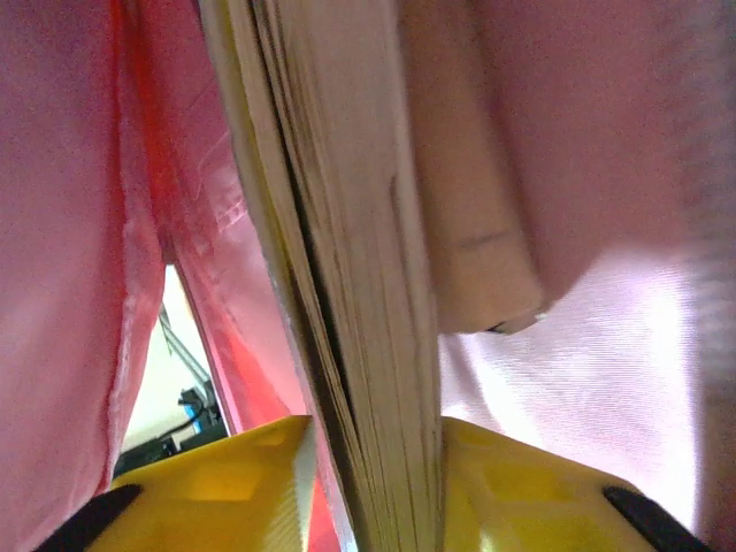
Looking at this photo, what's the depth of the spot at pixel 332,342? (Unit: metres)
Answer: Around 0.081m.
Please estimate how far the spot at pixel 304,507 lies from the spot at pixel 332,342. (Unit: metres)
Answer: About 0.032m apart.
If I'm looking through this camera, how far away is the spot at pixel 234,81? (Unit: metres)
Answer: It's roughly 0.079m from the lens.
